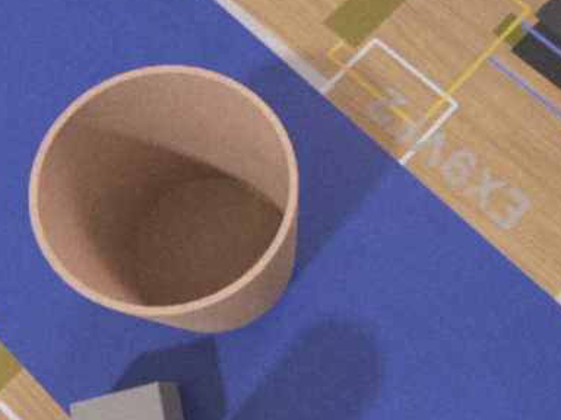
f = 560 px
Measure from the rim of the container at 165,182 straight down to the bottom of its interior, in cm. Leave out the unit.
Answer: 11.8
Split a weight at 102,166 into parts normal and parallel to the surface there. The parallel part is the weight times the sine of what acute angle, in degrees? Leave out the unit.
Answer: 88
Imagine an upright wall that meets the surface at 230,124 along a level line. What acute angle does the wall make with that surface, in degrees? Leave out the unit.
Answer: 2
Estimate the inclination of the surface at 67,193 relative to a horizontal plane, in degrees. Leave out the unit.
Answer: 89
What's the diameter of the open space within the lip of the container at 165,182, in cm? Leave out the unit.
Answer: 9.9
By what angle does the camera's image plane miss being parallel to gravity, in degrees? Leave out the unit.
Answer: 73
